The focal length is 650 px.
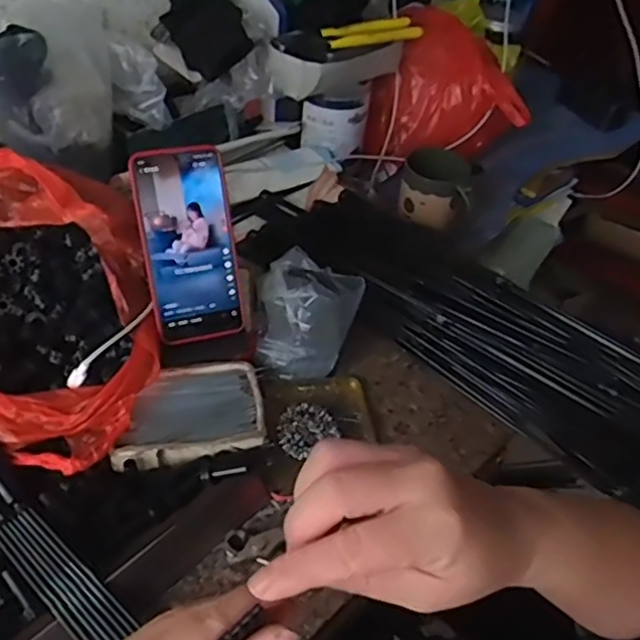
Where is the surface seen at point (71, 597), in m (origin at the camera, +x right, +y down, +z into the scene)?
(-0.169, 0.189, 0.445)

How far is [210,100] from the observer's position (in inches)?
32.75

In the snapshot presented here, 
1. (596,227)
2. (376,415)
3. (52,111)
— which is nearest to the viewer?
(376,415)

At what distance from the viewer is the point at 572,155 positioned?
3.996ft

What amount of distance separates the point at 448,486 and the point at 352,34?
732mm

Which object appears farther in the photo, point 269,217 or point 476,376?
point 269,217

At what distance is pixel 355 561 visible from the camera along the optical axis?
251 millimetres

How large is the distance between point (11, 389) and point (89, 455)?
0.09 metres

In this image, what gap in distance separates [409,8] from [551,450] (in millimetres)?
692

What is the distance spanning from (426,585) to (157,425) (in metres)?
0.34

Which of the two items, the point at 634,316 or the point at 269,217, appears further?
the point at 634,316

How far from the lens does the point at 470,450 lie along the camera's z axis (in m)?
0.59

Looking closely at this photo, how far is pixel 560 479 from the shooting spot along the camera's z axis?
1.914 feet

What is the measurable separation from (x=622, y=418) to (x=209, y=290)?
0.39 metres

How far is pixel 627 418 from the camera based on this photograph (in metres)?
0.59

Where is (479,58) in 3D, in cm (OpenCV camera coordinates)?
(22.4, -36.6, 92.0)

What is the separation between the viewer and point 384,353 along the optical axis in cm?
66.7

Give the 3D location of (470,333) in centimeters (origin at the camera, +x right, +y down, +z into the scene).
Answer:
(15.0, 1.4, 65.3)

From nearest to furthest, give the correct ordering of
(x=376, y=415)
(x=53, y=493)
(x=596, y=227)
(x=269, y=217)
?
(x=53, y=493) → (x=376, y=415) → (x=269, y=217) → (x=596, y=227)

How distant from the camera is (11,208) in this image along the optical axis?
569 millimetres

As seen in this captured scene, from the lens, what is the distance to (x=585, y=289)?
5.048 ft

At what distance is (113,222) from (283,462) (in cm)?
25.3

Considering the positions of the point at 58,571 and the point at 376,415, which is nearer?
the point at 58,571
